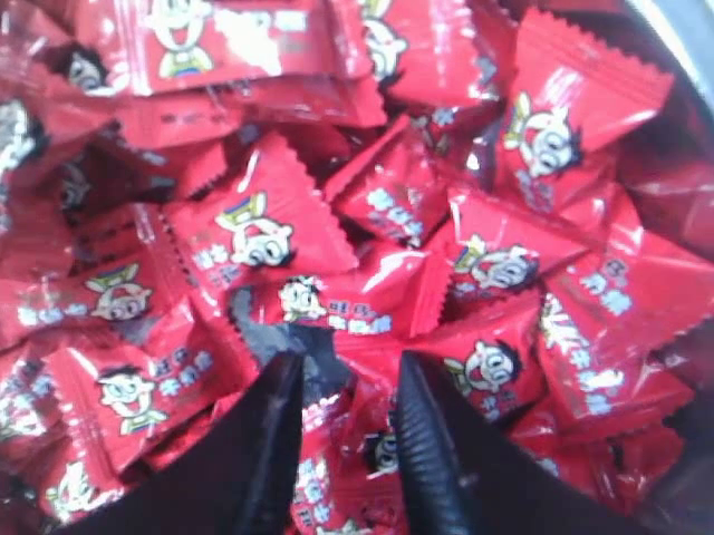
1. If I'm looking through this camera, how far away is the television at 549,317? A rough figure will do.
Not in frame.
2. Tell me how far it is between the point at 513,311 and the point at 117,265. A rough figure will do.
0.08 meters.
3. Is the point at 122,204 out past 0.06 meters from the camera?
Yes.
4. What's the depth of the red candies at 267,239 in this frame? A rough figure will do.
0.11 meters.
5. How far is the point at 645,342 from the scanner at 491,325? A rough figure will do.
Not in view.
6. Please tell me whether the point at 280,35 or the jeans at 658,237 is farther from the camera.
Not in frame.
